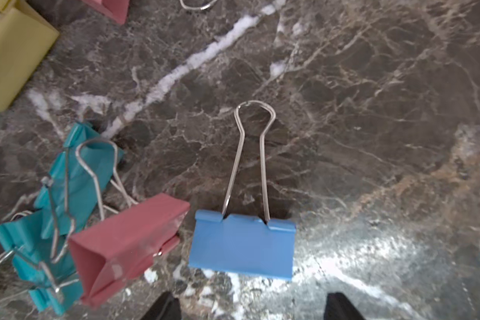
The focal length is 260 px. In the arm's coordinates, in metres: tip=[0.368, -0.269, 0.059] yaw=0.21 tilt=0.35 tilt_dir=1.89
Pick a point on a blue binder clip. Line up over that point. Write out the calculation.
Blue binder clip: pixel (242, 245)
Spot straight below the gripper: (254, 264)
Error right in the image ≈ -0.006 m
Error up in the image ≈ 0.007 m
Image right, in the arm's axes = (cos(yaw), sin(yaw)) = (cos(0.21), sin(0.21)) = (0.978, 0.208)
Image up, in the arm's axes = (-sin(yaw), cos(yaw)) = (-0.208, 0.978)
Move = error right × image right + error up × image up = -0.006 × (0.978, 0.208) + 0.007 × (-0.208, 0.978) = (-0.007, 0.006) m
New position = tip + move = (0.368, -0.269) + (-0.007, 0.006) = (0.361, -0.263) m
Length of the move = √((-0.007)² + 0.006²) = 0.009 m
Lined up before moving (within 0.02 m)? 0.009 < 0.02, so yes
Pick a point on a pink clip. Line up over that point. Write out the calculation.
Pink clip: pixel (127, 249)
Spot straight below the gripper: (254, 264)
Error right in the image ≈ -0.048 m
Error up in the image ≈ 0.017 m
Image right, in the arm's axes = (cos(yaw), sin(yaw)) = (cos(0.21), sin(0.21)) = (0.978, 0.208)
Image up, in the arm's axes = (-sin(yaw), cos(yaw)) = (-0.208, 0.978)
Move = error right × image right + error up × image up = -0.048 × (0.978, 0.208) + 0.017 × (-0.208, 0.978) = (-0.050, 0.007) m
New position = tip + move = (0.368, -0.269) + (-0.050, 0.007) = (0.318, -0.262) m
Length of the move = √((-0.050)² + 0.007²) = 0.050 m
Lined up before moving (within 0.02 m)? 0.050 ≥ 0.02, so no
